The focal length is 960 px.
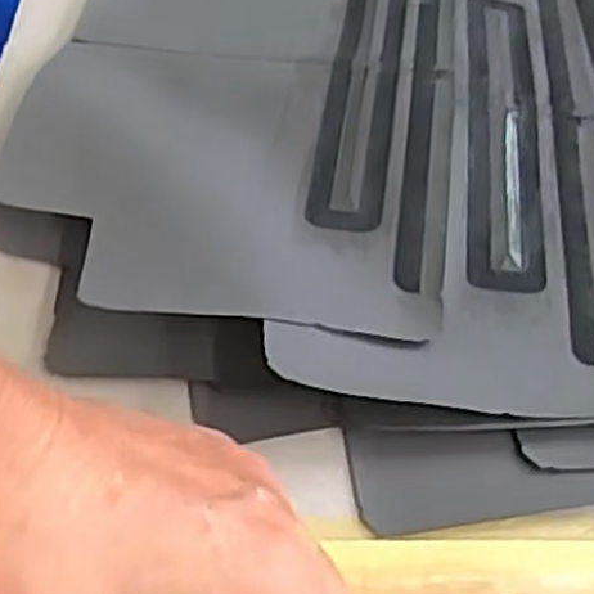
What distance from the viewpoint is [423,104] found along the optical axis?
39.6 cm

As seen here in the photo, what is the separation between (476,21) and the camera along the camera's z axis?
43.8 cm

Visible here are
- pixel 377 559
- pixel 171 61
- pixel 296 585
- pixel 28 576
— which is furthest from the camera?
pixel 171 61

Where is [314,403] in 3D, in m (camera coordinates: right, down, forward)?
(0.006, 0.034, 0.322)

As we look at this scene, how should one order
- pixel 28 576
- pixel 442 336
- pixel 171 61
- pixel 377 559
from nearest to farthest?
pixel 28 576, pixel 377 559, pixel 442 336, pixel 171 61

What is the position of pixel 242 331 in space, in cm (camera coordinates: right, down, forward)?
(-1.8, 1.1, 31.9)

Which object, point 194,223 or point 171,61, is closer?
point 194,223

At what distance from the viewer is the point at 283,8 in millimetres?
434

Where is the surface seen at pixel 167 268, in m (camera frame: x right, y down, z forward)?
(-0.044, -0.010, 0.329)

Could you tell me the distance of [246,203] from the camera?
358 mm

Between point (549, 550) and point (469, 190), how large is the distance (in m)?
0.137

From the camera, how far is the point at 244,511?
226mm

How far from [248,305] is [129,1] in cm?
20.4

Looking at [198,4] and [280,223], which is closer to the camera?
[280,223]

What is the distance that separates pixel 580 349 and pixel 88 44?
0.808ft

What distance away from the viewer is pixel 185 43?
425 mm

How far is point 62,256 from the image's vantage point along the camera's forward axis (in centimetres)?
35.3

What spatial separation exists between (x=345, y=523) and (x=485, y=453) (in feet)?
0.169

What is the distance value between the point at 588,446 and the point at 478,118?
0.143 metres

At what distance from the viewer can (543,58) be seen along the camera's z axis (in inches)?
16.57

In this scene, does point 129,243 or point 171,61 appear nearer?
point 129,243

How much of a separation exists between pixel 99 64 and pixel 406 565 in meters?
0.244

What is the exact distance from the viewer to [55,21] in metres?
0.444
